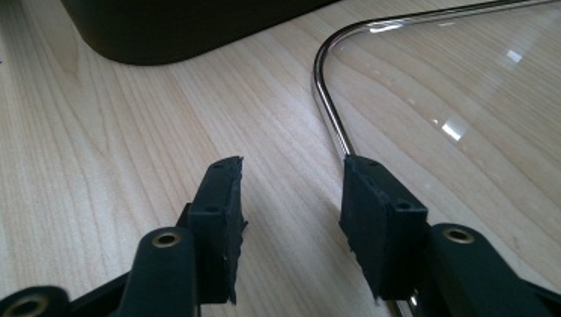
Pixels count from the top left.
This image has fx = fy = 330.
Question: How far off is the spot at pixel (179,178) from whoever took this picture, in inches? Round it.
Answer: Approx. 5 in.

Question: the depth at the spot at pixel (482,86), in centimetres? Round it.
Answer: Approx. 14 cm.

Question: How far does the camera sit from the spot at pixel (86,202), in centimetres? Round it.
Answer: Approx. 11 cm.

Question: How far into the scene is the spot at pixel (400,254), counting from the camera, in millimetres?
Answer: Approx. 68 mm.

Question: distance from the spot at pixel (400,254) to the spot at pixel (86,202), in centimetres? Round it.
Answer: Approx. 10 cm.

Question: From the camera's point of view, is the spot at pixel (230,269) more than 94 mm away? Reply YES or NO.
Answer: NO.

